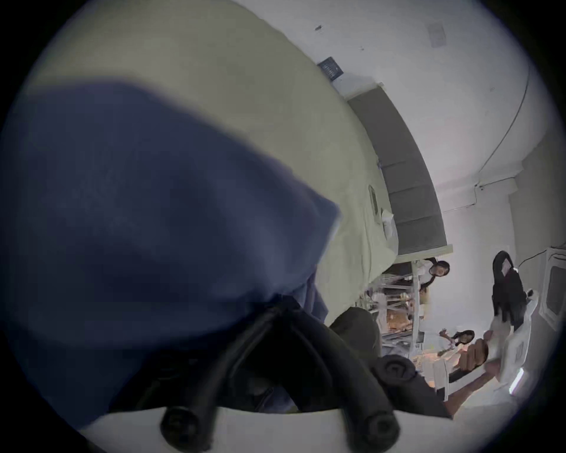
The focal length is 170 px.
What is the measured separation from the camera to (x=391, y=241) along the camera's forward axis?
0.651 meters

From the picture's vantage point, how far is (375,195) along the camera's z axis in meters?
0.576

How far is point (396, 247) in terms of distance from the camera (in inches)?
27.44

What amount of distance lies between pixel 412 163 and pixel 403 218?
0.314 metres

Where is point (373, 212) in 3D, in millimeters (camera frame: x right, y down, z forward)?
(290, -47, 488)

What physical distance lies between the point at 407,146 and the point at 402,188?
0.259 metres

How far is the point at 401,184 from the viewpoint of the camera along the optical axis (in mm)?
725

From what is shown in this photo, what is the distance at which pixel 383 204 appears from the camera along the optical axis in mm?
666

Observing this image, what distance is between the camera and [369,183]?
1.740 ft

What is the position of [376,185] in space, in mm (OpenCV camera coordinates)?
(414, -186, 652)

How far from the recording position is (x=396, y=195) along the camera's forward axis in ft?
2.437

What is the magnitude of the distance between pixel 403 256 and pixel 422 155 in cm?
57.0

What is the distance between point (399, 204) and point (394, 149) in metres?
0.322

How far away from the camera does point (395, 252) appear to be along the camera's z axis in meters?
0.680

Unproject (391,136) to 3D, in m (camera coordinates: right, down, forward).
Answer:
(0.634, -0.536, 0.758)

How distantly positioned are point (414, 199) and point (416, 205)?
0.104 ft

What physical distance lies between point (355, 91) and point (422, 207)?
0.962m

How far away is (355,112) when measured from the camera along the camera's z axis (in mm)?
900
